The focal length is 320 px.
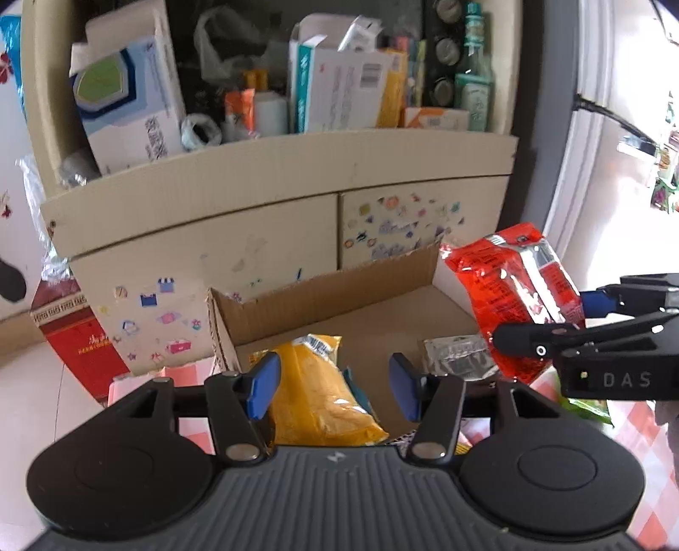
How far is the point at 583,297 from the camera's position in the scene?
0.530 ft

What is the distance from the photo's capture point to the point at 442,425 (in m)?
0.069

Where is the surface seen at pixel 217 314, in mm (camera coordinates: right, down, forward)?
(-107, 27, 272)

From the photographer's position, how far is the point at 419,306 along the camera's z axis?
378mm

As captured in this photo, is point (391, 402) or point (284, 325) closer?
point (391, 402)

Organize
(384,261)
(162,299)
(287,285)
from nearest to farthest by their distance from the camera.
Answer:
1. (162,299)
2. (287,285)
3. (384,261)

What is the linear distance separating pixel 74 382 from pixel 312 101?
0.806 metres

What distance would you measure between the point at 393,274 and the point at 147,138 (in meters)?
0.300

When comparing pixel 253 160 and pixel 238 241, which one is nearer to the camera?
pixel 253 160

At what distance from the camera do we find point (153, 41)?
0.532 ft

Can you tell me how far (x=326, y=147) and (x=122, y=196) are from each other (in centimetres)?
18.0

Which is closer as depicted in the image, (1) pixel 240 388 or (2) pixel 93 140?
(1) pixel 240 388

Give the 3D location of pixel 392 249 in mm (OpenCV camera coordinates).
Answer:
(66, -41, 362)

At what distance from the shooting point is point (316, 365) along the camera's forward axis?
22.3 cm

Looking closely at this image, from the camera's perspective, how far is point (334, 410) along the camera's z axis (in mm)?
184

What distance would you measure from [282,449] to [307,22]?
28.3cm

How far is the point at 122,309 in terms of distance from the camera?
0.845 feet

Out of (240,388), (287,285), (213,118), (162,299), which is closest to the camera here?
(240,388)

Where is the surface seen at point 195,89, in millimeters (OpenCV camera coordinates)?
(-141, -196, 250)

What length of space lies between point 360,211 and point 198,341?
221 mm

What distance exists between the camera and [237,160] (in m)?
0.235

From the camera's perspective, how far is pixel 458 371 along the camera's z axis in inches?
9.95

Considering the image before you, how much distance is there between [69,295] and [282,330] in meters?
0.373
